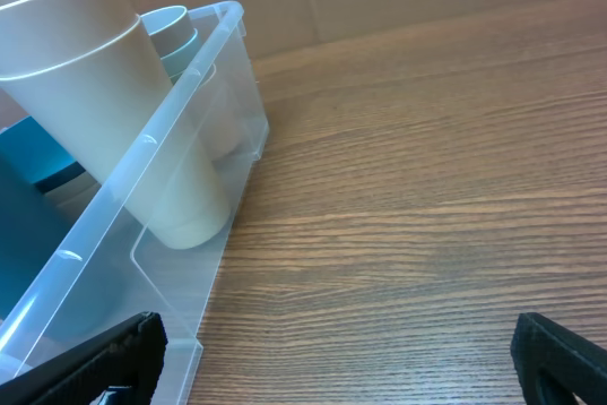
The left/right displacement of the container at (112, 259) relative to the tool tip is 10.9 cm left.
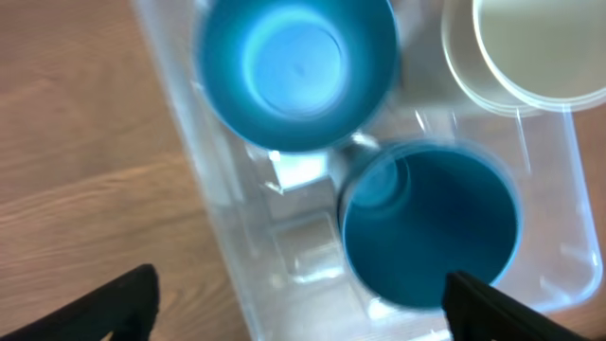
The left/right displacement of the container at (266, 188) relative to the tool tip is 4.5 cm left.
